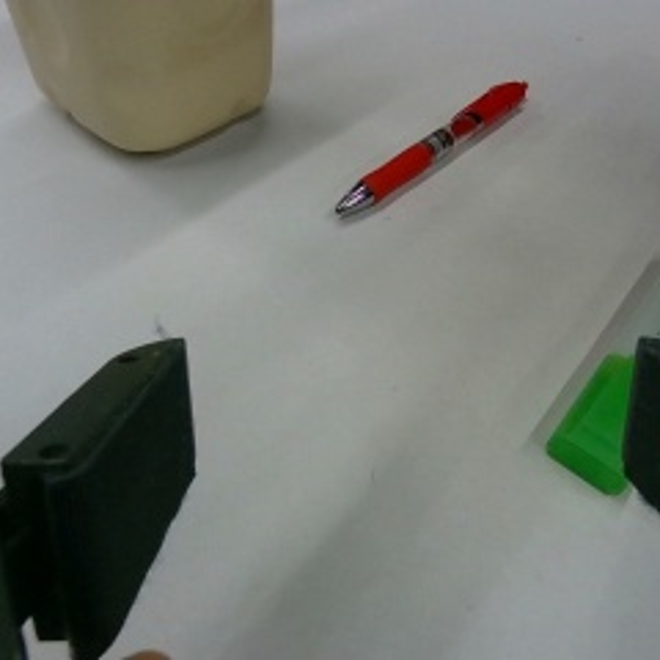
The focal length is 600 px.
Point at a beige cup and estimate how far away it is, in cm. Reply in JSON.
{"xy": [149, 67], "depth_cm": 21.5}
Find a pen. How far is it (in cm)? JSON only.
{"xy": [501, 97], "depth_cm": 29.3}
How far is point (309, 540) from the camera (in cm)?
15.4
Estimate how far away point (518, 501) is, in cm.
16.7
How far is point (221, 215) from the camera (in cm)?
23.2
